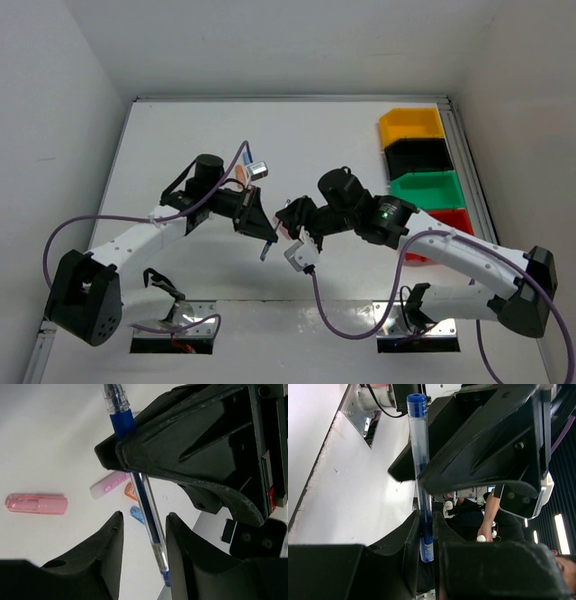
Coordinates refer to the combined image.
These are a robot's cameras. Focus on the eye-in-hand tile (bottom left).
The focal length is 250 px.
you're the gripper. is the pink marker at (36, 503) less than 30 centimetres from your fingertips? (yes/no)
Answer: Yes
